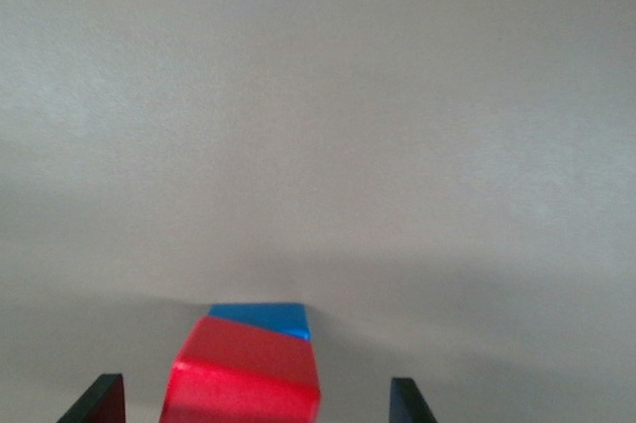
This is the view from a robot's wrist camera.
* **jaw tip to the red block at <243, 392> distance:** 2.0 cm.
